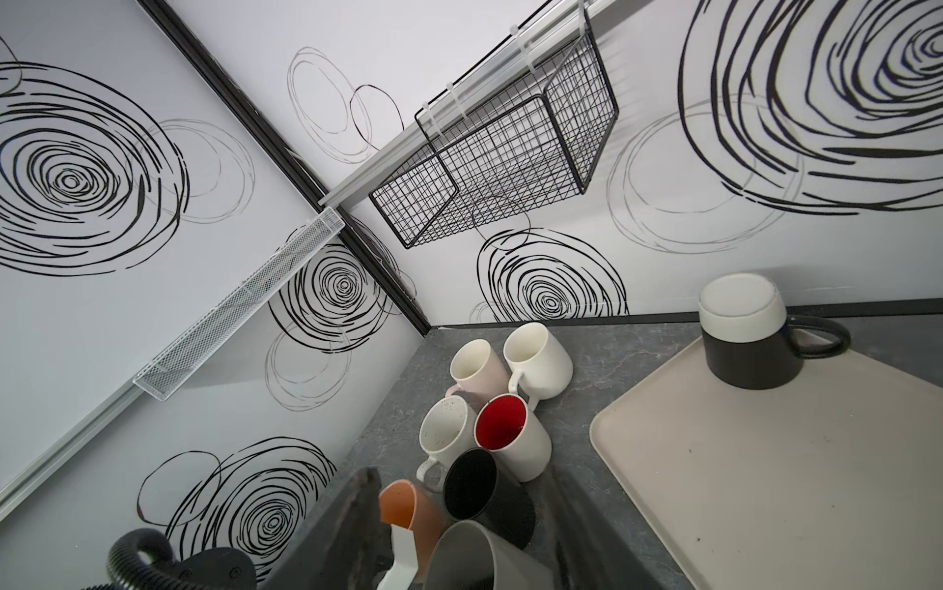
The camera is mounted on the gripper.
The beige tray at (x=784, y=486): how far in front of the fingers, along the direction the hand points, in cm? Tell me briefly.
Looks like 13.4 cm.
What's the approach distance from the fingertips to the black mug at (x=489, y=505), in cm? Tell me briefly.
Estimated 16.4 cm.
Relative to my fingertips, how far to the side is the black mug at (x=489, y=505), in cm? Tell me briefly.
That's 3.5 cm right.
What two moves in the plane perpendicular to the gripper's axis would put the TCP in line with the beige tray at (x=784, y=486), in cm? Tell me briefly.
30.6 cm right and 20.2 cm down should do it.
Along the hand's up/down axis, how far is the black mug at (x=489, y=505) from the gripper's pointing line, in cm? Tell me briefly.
Move 27.2 cm down.
